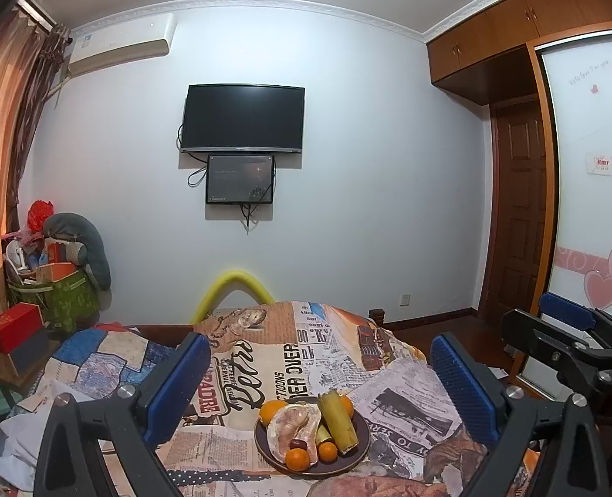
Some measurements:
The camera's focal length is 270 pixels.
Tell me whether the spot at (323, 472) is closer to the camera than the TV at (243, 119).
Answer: Yes
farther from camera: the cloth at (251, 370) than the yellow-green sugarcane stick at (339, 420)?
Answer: Yes
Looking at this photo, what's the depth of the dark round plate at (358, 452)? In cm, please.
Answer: Approximately 32.7 centimeters
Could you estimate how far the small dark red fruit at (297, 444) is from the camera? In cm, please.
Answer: Approximately 31.9 centimeters
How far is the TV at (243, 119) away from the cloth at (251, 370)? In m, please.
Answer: Approximately 1.360 meters
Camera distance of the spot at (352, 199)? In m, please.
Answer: Approximately 1.739 meters
